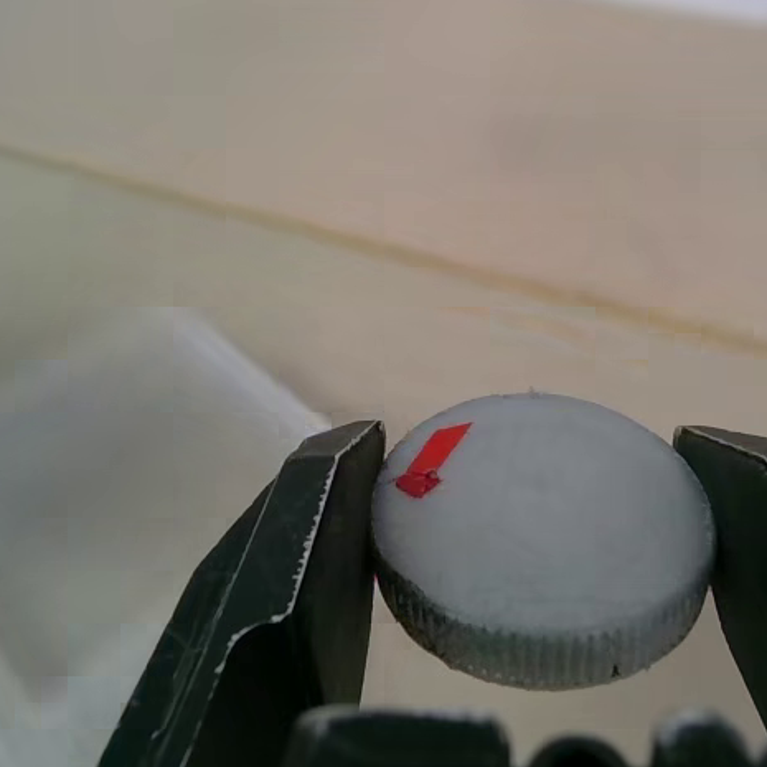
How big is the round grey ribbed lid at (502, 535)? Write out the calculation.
Physical size: about 4.4 cm
Opposite edges: (372, 514), (712, 570)
Size in the image = sqrt((712 - 372)^2 + (570 - 514)^2) = 345 px
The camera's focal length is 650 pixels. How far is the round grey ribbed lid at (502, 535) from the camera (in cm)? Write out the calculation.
Distance from the camera = focal length * physical size / size in the image = 650 * 4.4 / 345 = 8.3 cm
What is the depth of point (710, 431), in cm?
9.7
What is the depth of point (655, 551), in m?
0.078
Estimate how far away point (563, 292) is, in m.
0.284
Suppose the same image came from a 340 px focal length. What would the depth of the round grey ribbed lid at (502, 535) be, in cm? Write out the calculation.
Distance from the camera = focal length * physical size / size in the image = 340 * 4.4 / 345 = 4.3 cm
